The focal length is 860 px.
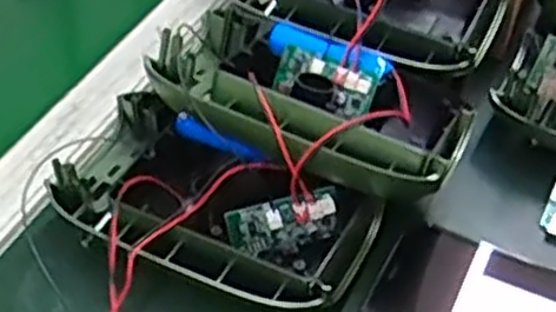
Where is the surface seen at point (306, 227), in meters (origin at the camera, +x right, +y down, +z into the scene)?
(0.014, 0.036, 0.425)

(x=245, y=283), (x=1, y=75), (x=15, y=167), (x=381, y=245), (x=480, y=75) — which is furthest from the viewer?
(x=1, y=75)

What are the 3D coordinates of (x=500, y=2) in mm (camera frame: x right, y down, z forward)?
(131, -90, 506)

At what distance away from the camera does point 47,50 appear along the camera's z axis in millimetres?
1189

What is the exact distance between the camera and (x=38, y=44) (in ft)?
3.883

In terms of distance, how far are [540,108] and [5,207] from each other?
0.296 meters

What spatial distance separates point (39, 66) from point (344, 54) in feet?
2.702

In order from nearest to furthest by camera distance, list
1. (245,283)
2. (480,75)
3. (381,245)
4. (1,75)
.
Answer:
(245,283) → (381,245) → (480,75) → (1,75)

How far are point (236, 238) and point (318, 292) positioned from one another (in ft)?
0.180

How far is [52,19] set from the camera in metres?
1.175

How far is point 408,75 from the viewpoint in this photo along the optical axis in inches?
18.38

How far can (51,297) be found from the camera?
0.423 m

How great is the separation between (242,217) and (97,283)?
79 millimetres

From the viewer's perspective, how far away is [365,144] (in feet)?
1.328

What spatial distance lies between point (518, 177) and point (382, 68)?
0.104 meters

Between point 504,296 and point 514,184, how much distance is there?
0.527ft

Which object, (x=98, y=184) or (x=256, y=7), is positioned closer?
(x=98, y=184)

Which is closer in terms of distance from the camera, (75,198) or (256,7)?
(75,198)

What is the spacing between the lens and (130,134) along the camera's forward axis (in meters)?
0.483

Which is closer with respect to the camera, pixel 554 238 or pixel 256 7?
pixel 554 238

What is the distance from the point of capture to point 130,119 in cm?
48.1

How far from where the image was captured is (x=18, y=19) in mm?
1164

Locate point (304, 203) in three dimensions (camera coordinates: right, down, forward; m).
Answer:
(0.013, 0.023, 0.418)
